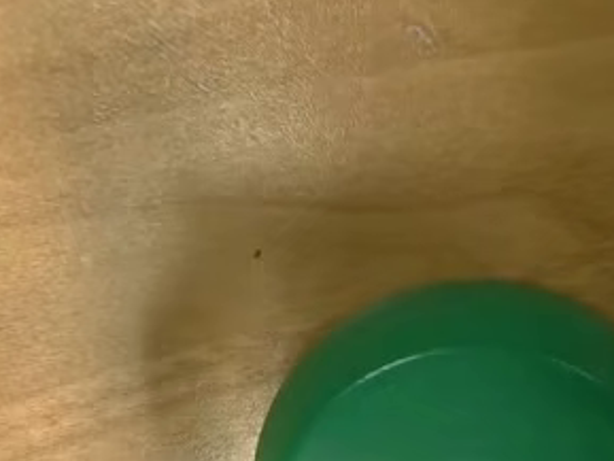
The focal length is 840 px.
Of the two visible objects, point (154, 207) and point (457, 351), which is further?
point (154, 207)

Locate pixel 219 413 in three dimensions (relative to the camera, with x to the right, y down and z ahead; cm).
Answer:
(-1.2, 2.7, 12.4)

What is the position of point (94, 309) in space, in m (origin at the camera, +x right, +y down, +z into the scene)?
(-0.030, 0.011, 0.123)

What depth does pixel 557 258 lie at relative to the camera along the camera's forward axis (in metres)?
0.111

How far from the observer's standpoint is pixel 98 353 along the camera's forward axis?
0.124 metres

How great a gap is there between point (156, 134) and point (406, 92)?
3.4 centimetres

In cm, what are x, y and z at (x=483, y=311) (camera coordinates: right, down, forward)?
(2.1, 1.0, 10.0)

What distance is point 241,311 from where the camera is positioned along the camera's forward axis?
0.392ft

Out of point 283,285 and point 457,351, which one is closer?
point 457,351

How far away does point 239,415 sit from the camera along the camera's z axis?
123 mm

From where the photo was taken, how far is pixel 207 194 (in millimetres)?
116

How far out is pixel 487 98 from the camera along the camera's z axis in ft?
0.353

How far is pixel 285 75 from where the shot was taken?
111 mm

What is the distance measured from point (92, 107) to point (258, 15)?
0.085ft

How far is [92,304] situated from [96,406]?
0.052ft

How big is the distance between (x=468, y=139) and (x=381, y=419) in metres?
0.038

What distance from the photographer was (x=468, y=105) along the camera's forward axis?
10.8 cm

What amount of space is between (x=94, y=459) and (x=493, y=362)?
65 millimetres

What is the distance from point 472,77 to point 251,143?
3.1 cm

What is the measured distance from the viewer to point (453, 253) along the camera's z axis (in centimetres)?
11.3
